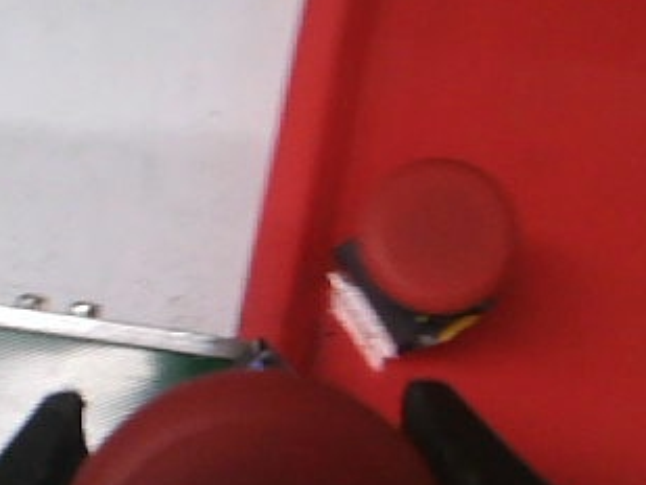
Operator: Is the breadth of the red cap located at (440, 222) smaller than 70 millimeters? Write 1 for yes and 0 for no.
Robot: 1
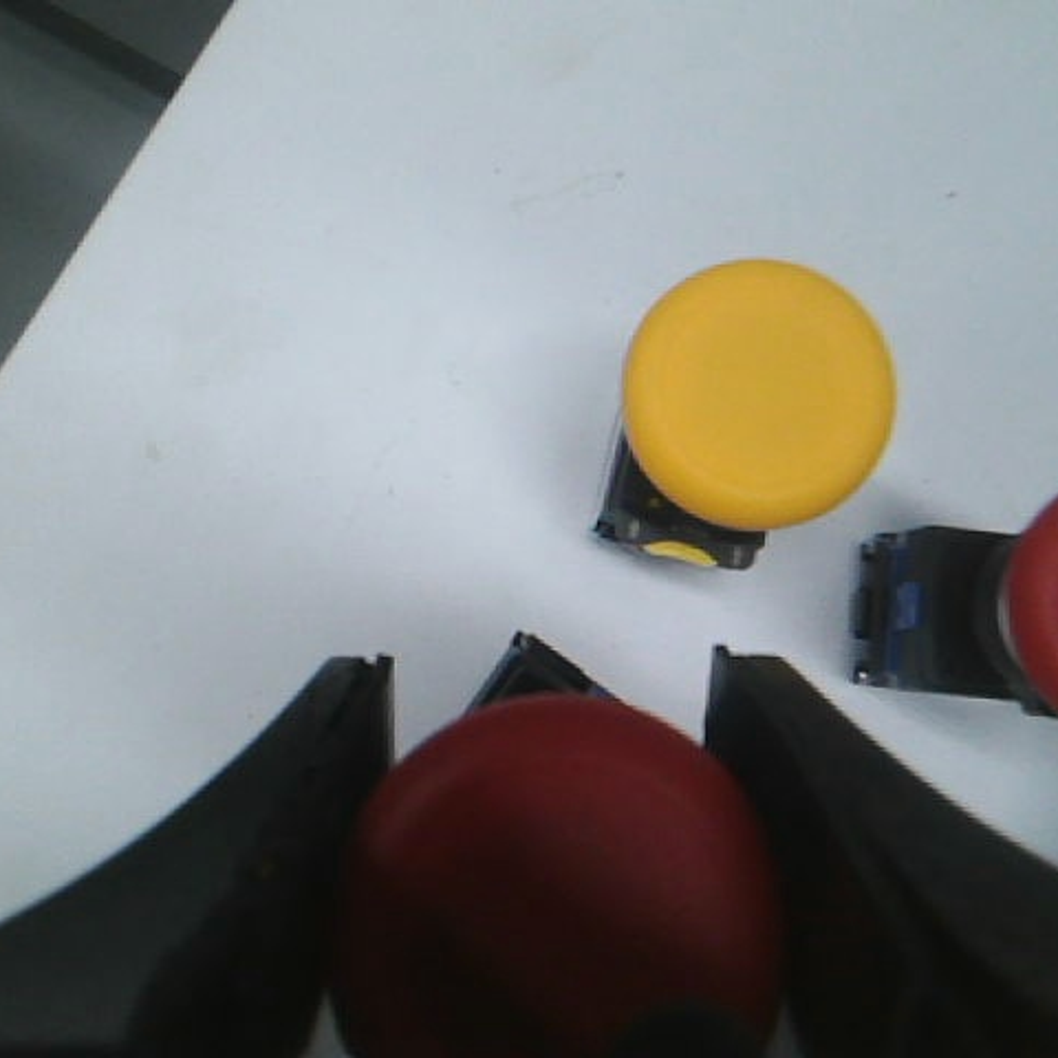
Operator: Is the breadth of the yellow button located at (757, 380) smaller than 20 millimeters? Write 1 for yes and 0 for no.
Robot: 0
